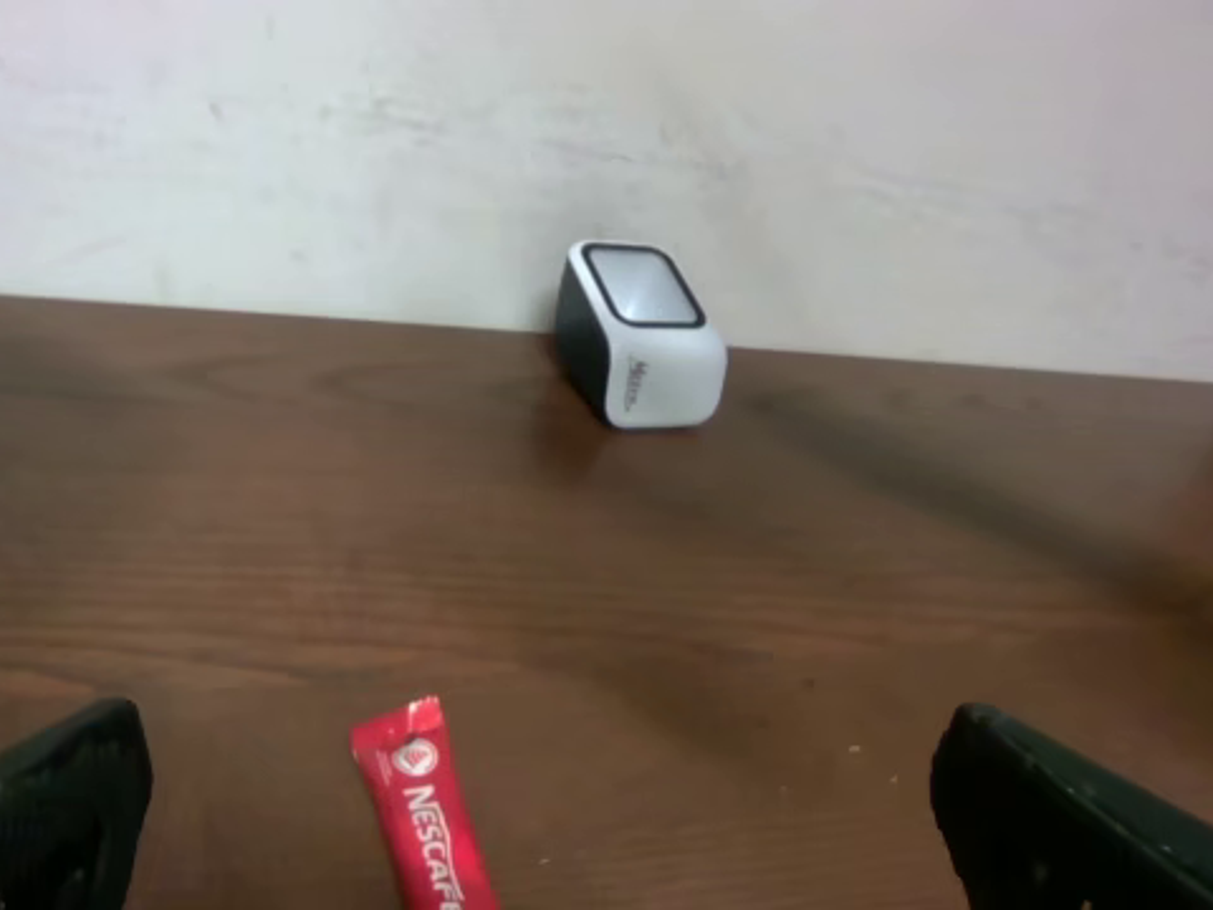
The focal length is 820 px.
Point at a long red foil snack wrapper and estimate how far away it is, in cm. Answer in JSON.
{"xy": [398, 744], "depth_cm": 28.6}
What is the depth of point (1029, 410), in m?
0.704
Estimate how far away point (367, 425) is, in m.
0.485
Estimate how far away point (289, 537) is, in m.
0.386
